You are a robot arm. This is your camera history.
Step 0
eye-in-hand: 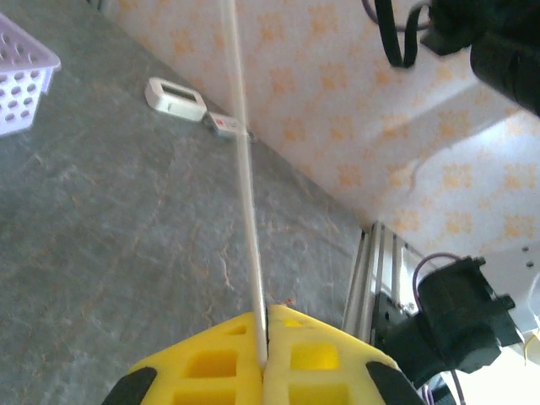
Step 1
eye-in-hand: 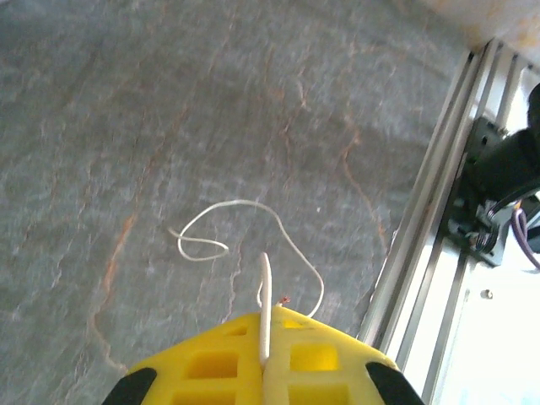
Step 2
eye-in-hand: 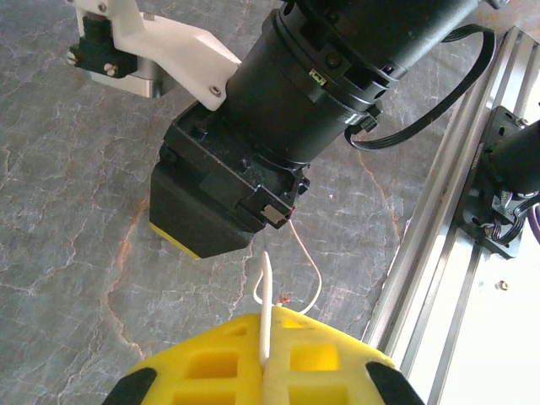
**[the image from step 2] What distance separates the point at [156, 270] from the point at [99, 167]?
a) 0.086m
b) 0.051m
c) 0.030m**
a

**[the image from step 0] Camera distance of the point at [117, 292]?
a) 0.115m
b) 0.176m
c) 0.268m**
c

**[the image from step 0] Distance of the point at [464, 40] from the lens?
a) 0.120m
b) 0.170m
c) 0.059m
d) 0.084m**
b

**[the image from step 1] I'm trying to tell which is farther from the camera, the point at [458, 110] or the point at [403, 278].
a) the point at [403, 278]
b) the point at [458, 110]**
b

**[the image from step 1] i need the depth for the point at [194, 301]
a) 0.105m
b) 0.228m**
b

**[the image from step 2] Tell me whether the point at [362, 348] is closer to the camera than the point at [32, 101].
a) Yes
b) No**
a

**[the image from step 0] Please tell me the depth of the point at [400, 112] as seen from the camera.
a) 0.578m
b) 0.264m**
a

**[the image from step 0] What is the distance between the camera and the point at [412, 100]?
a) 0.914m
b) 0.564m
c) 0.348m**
b

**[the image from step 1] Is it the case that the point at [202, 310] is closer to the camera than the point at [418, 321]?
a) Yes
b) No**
a

